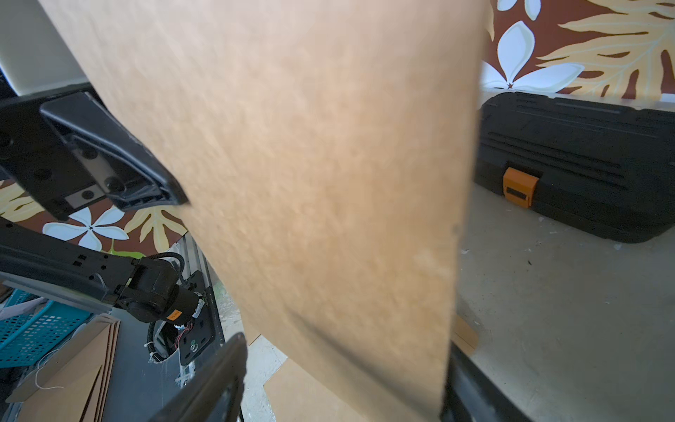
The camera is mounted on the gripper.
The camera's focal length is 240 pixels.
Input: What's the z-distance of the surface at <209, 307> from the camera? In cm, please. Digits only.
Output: 50.0
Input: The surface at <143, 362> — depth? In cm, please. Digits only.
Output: 49.1
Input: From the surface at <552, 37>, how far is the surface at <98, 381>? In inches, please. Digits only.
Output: 42.0
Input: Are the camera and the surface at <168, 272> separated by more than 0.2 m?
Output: yes
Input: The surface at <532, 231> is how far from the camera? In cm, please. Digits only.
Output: 31.4
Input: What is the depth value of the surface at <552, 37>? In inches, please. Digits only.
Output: 15.8
